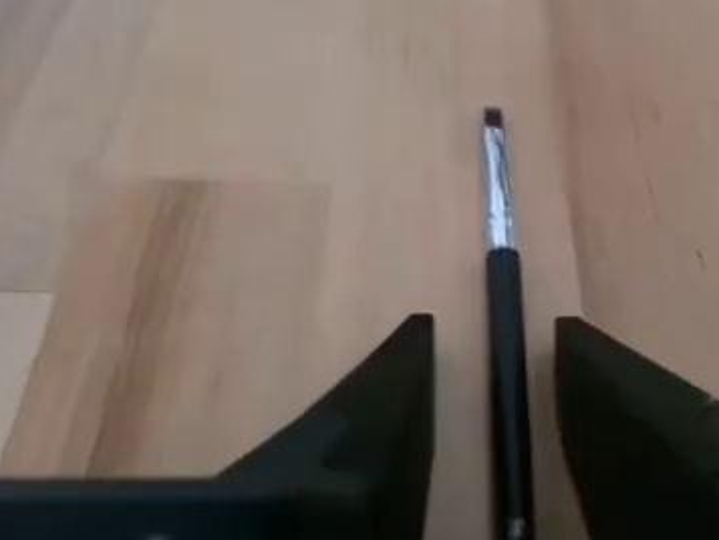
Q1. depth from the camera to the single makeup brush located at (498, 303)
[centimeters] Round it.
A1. Roughly 9 centimeters

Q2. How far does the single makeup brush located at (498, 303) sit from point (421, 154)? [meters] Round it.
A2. Roughly 0.03 meters

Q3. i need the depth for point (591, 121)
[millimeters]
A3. Roughly 104 millimeters

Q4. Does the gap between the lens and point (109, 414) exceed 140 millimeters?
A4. Nope

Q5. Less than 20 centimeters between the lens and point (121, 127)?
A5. Yep

